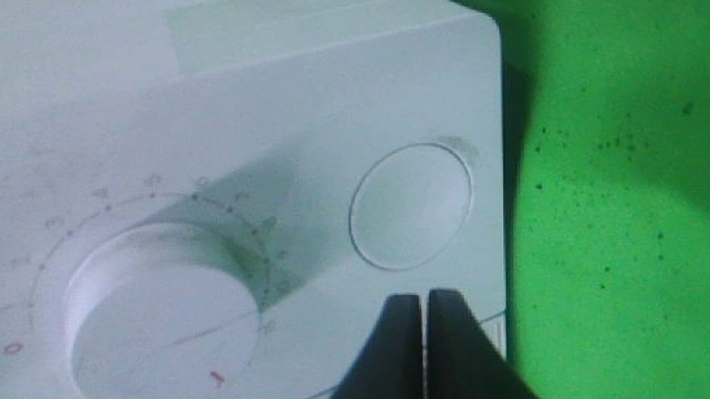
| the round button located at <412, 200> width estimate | 3.4cm |
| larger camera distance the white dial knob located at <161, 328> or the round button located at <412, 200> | the round button |
